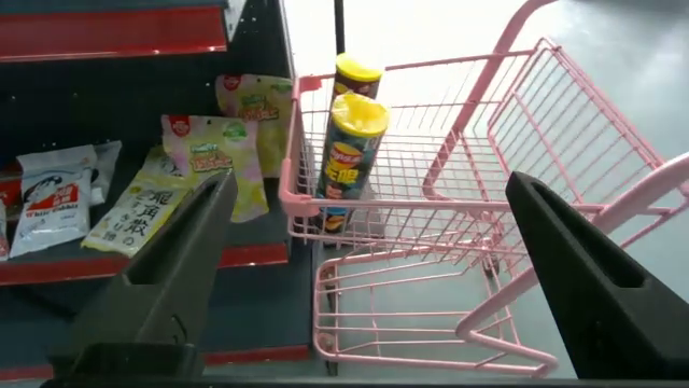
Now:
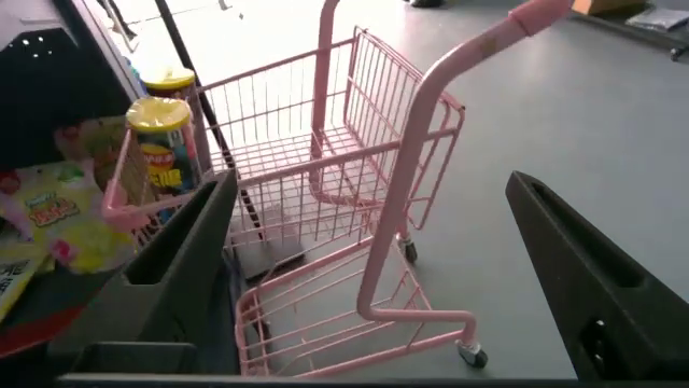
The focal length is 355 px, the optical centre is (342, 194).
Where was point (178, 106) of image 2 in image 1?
[383, 113]
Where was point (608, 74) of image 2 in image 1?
out of view
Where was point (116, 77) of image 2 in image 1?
[284, 43]
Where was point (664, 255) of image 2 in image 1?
out of view
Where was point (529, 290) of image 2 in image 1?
hidden
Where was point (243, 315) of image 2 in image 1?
[321, 282]
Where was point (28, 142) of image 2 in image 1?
[191, 83]
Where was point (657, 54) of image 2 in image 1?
out of view
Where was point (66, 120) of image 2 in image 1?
[228, 69]
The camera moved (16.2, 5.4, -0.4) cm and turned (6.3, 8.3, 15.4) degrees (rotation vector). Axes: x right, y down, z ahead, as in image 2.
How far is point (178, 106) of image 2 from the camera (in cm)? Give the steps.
Match in image 1: (383, 113)
Lens distortion: small
Without the rotation = (383, 113) rotated by (-6.3, -8.3, -15.4) degrees = (314, 152)
Shift in x = 314 - 178 = 136 px
Pixels from centre = 314 - 342 = -28 px
Depth = (focal length · move right - pixels from centre · move ahead) / shift = (355 · 16.2 - (-28) · (-0.4)) / 136 = (5751 - 11.2) / 136 = 5739.8 / 136 = 42.2 cm
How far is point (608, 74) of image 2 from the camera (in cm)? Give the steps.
Match in image 1: out of view, so can't triangulate
Depth by eye ≈ 214.8 cm
